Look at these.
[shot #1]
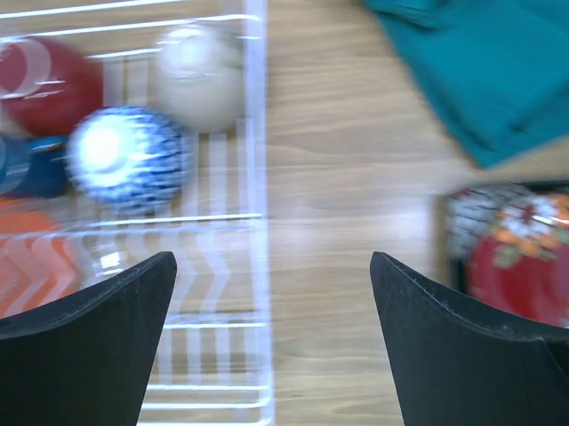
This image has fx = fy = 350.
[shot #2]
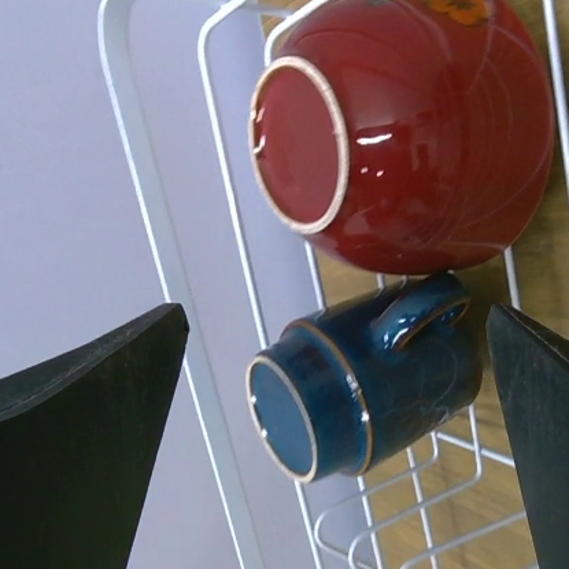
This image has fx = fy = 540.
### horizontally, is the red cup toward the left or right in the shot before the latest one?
Left

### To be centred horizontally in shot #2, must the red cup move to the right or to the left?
Left

